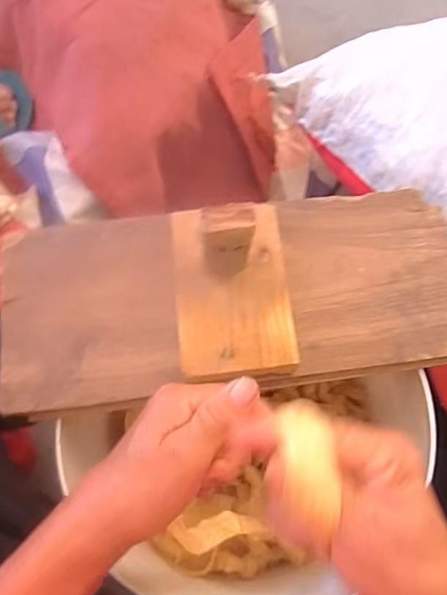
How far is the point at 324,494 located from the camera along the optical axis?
22.5cm

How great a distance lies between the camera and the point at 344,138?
26.71 inches

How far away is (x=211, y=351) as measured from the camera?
0.393 m

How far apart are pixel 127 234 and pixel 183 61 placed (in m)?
0.342

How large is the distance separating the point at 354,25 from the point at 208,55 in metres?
0.398

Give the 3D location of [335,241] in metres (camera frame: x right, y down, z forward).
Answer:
(0.096, -0.049, 0.445)

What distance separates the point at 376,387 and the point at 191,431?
317 millimetres

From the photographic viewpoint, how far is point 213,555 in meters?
0.499

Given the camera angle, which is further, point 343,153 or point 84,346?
point 343,153

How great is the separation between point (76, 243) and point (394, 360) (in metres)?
0.284

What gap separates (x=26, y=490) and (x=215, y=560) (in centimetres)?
23.1

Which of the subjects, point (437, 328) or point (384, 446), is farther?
point (437, 328)

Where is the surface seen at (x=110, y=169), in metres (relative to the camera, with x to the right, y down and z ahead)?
(-0.142, -0.160, 0.652)

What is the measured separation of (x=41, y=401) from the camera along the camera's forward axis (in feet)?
1.301

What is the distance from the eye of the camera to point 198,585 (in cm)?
46.1

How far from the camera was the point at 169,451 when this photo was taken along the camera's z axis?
0.871 ft

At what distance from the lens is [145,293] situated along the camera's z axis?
0.430 metres

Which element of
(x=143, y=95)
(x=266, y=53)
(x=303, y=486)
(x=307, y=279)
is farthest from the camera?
(x=266, y=53)

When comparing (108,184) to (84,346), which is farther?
(108,184)

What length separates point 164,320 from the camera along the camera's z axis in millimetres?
421

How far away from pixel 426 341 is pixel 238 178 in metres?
0.475

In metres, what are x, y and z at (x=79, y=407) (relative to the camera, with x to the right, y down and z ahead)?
(-0.111, 0.085, 0.400)

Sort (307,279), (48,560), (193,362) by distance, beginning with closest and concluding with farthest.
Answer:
1. (48,560)
2. (193,362)
3. (307,279)
